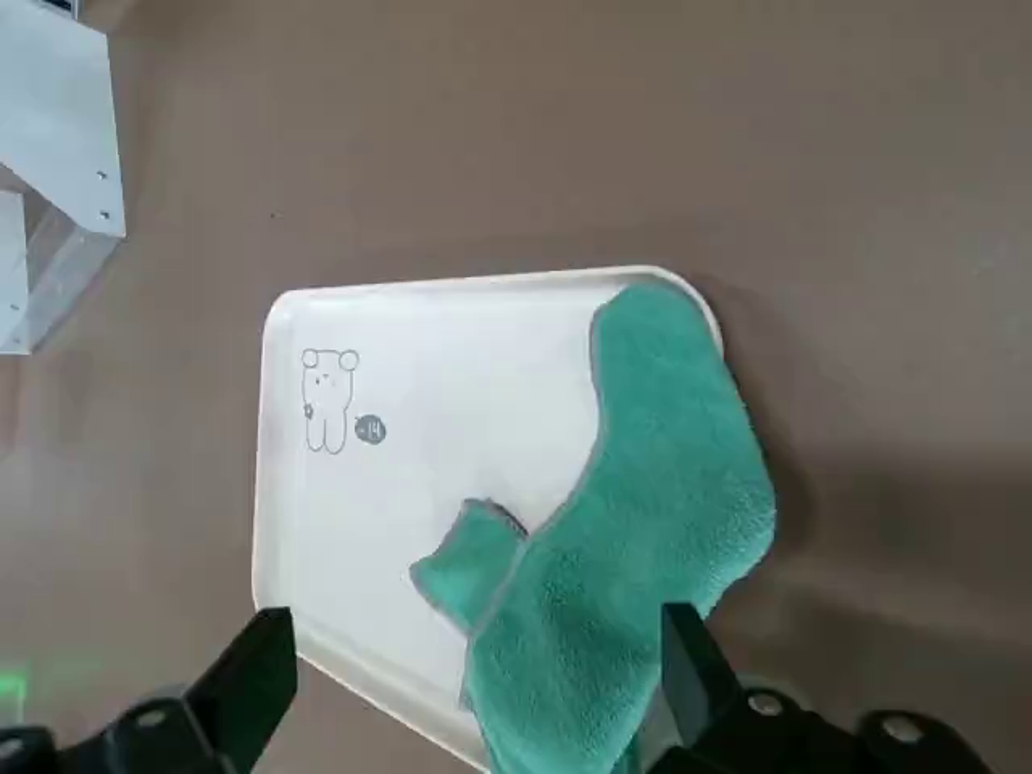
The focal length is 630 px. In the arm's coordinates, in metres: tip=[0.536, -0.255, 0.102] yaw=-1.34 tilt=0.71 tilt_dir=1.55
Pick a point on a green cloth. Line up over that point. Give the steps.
Green cloth: at (647, 531)
Where the gripper would land: (628, 557)
Gap right in the image ≈ 0.006 m
Gap up in the image ≈ 0.010 m
Image right, in the arm's axes = (cos(yaw), sin(yaw)) = (cos(-1.34), sin(-1.34)) = (0.229, -0.973)
Image up, in the arm's axes = (-sin(yaw), cos(yaw)) = (0.973, 0.229)
Move = gap right × image right + gap up × image up = 0.006 × (0.229, -0.973) + 0.010 × (0.973, 0.229) = (0.011, -0.004) m
New position = tip + move = (0.536, -0.255) + (0.011, -0.004) = (0.547, -0.259) m
Length of the move = √(0.011² + (-0.004)²) = 0.012 m
Lined up already (within 0.02 m)? 0.012 < 0.02, so yes
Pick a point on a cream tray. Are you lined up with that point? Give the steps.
Cream tray: at (397, 470)
Where the gripper would land: (628, 557)
Gap right in the image ≈ -0.158 m
Gap up in the image ≈ 0.021 m
Image right, in the arm's axes = (cos(yaw), sin(yaw)) = (cos(-1.34), sin(-1.34)) = (0.229, -0.973)
Image up, in the arm's axes = (-sin(yaw), cos(yaw)) = (0.973, 0.229)
Move = gap right × image right + gap up × image up = -0.158 × (0.229, -0.973) + 0.021 × (0.973, 0.229) = (-0.016, 0.159) m
New position = tip + move = (0.536, -0.255) + (-0.016, 0.159) = (0.520, -0.096) m
Length of the move = √((-0.016)² + 0.159²) = 0.160 m
Lined up (within 0.02 m)? 0.160 ≥ 0.02, so no
